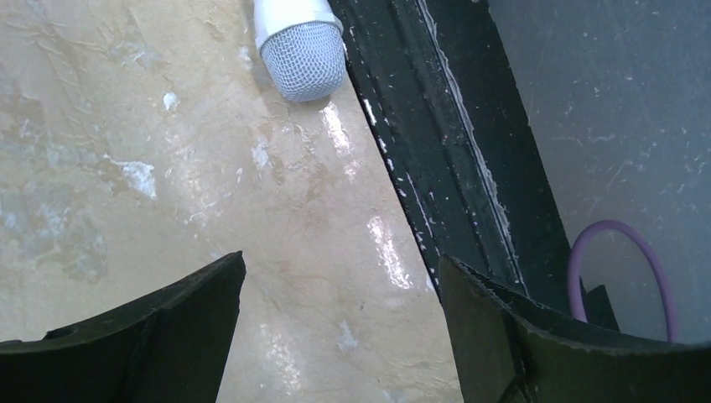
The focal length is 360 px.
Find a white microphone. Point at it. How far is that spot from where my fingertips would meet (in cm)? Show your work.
Where the fingertips would meet: at (341, 264), depth ≈ 14.8 cm
White microphone: at (297, 24), depth ≈ 18.2 cm
Forward = object depth - fingertip depth = 18.2 - 14.8 = 3.4 cm
Right of the fingertips ≈ -2.4 cm
Down from the fingertips ≈ -11.5 cm
Straight-line distance = √(forward² + right² + down²) = √(3.4² + (-2.4)² + (-11.5)²) = 12.2 cm
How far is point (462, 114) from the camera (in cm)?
24.9
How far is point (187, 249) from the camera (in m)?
0.214
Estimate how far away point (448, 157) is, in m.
0.251
